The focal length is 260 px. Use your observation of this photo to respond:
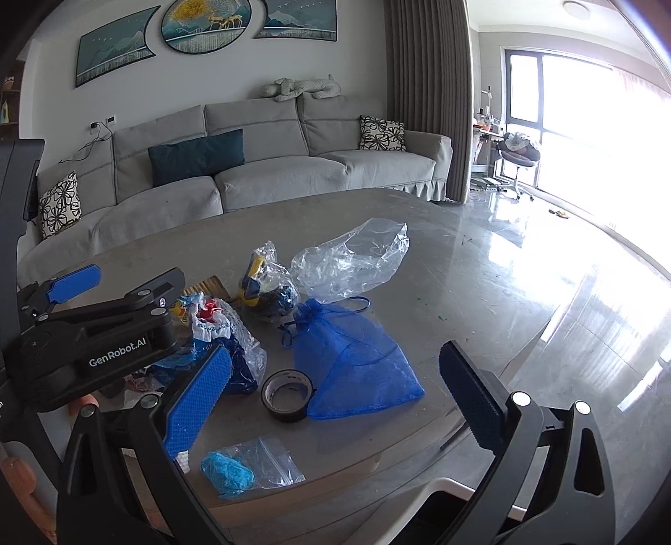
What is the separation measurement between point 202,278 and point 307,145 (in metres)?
1.69

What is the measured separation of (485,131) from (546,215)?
116.0cm

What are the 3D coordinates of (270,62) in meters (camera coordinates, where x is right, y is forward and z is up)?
(-0.523, 1.519, 1.743)

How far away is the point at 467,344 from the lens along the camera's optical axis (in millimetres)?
265

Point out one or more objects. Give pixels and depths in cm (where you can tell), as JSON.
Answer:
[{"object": "clear plastic bag", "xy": [356, 260]}, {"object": "black tape roll", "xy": [287, 394], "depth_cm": 22.3}]

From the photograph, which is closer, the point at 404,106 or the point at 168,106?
the point at 168,106

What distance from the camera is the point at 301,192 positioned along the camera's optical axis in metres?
1.33

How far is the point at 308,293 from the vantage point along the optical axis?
0.30m

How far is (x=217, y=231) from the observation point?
561mm

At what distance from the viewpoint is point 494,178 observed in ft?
9.36

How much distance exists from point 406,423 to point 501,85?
410.3 centimetres

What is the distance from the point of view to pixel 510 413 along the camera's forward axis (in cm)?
6.1

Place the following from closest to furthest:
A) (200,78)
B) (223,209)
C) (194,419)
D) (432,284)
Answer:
(194,419), (432,284), (223,209), (200,78)

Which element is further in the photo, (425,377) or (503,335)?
(503,335)

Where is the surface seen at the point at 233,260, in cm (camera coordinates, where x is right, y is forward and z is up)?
(-18.1, 44.2, 2.9)

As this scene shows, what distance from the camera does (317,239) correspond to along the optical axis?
1.632 feet

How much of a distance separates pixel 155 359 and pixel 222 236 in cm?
48.9

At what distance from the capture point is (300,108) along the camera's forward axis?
5.504ft
